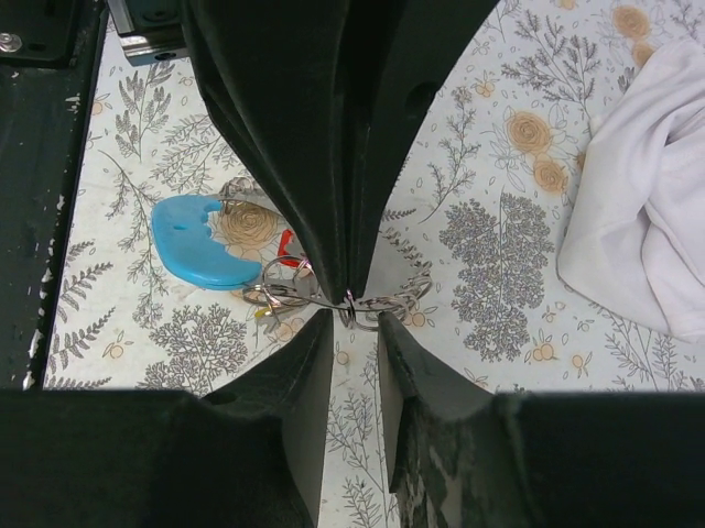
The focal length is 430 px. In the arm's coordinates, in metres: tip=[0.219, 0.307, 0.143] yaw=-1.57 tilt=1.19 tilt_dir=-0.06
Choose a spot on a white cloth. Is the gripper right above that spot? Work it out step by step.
White cloth: at (632, 252)
Where the gripper would land: (324, 361)
Error right in the picture ≈ 0.234 m
Error up in the picture ≈ 0.085 m
Picture right, in the arm's axes = (cos(yaw), sin(yaw)) = (cos(-1.57), sin(-1.57)) = (0.001, -1.000)
Picture up, in the arm's axes = (-sin(yaw), cos(yaw)) = (1.000, 0.001)
Move = error right × picture right + error up × picture up = 0.234 × (0.001, -1.000) + 0.085 × (1.000, 0.001) = (0.085, -0.234) m
New position = tip + move = (0.219, 0.307) + (0.085, -0.234) = (0.304, 0.073) m
Distance to move = √(0.085² + (-0.234)²) = 0.249 m
Lined up (within 0.02 m)? 0.249 ≥ 0.02, so no
